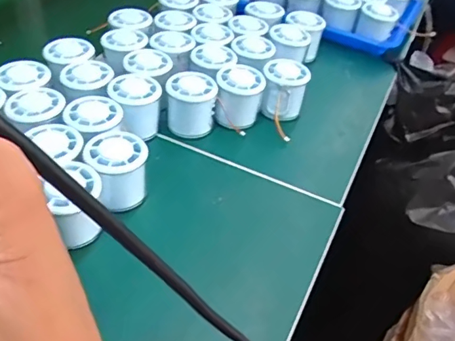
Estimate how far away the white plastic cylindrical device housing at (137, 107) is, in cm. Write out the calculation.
Endpoints: (144, 74), (144, 141)
True size: about 7.5 cm
Size in the image = 141 - 74 = 67 px
Focal length: about 470 px
Distance from the camera = focal length * true size / size in the image = 470 * 7.5 / 67 = 52.6 cm
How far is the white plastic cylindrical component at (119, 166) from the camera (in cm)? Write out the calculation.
Endpoints: (115, 130), (115, 212)
True size: about 7.9 cm
Size in the image = 212 - 130 = 82 px
Distance from the camera = focal length * true size / size in the image = 470 * 7.9 / 82 = 45.3 cm
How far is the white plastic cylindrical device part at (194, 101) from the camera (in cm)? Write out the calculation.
Endpoints: (191, 71), (191, 138)
True size: about 7.7 cm
Size in the image = 138 - 71 = 67 px
Distance from the camera = focal length * true size / size in the image = 470 * 7.7 / 67 = 54.0 cm
